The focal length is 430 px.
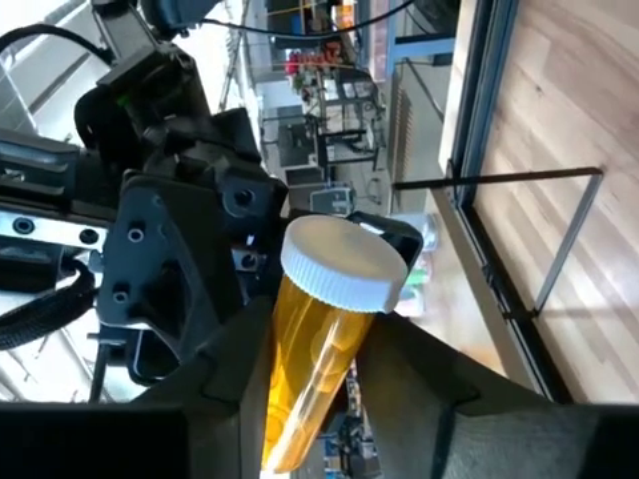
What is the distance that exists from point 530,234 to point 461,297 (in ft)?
0.820

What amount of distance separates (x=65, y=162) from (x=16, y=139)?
0.057 ft

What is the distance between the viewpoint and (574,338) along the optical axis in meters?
0.457

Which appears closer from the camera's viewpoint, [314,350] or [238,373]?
[238,373]

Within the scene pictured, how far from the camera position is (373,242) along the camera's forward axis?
0.320ft

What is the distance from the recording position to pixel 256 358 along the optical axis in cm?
7.1

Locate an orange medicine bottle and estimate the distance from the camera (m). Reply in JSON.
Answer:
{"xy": [312, 353], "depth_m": 0.091}

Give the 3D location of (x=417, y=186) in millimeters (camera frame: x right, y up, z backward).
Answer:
(88, 48, -404)

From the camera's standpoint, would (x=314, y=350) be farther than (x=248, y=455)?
Yes

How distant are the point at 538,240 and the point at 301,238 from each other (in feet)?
1.617

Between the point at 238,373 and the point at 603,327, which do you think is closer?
the point at 238,373

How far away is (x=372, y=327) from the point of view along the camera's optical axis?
0.091m

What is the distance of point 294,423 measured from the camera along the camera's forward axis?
3.85 inches

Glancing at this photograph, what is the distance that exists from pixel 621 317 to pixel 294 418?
388 mm

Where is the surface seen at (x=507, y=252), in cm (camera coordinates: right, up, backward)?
(24.9, -1.7, -59.6)

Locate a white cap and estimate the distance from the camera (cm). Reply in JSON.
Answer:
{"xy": [341, 264], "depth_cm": 8.6}

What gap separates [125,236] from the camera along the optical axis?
14.3 cm

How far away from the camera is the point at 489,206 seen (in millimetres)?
645

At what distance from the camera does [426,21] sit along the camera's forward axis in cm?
177.6
